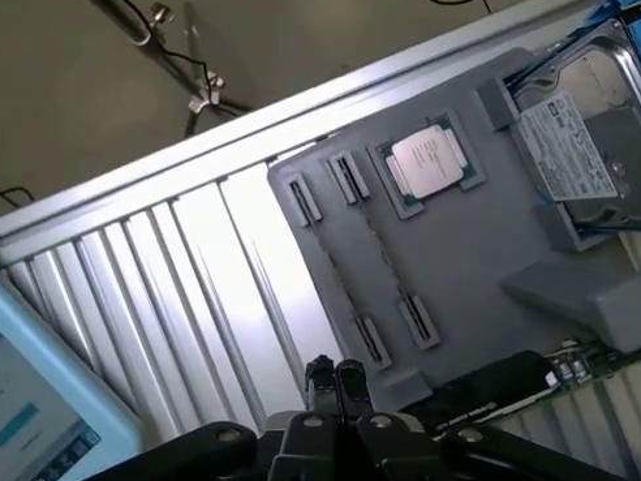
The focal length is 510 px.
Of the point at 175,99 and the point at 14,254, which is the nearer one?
the point at 14,254

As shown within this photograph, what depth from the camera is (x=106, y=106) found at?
1.188 m

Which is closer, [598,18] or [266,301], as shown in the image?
[598,18]

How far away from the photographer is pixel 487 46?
37.3cm

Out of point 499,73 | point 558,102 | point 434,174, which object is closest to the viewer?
point 558,102

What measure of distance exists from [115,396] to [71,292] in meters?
0.086

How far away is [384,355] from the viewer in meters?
0.348

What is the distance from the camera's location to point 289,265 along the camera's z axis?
37.4 centimetres

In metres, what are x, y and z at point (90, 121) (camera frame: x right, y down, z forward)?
(-0.550, -0.284, 1.188)

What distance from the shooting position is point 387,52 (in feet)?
3.865

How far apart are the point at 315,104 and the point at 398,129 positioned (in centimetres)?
6.2

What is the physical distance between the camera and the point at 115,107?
46.79 inches

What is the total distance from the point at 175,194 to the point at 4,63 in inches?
44.08

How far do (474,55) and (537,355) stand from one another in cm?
21.2

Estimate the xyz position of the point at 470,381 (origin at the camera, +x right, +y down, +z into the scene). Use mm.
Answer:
(95, 89, 331)

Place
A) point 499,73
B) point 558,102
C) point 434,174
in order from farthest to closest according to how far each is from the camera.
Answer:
1. point 434,174
2. point 499,73
3. point 558,102

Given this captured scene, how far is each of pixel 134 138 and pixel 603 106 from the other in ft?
3.666

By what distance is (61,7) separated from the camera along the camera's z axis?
118.3 centimetres

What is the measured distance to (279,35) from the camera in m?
1.179

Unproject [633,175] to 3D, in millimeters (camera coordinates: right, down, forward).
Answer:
(149, -31, 250)

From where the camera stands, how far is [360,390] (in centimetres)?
13.7

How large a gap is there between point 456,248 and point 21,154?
3.870 feet

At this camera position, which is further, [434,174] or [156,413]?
[156,413]
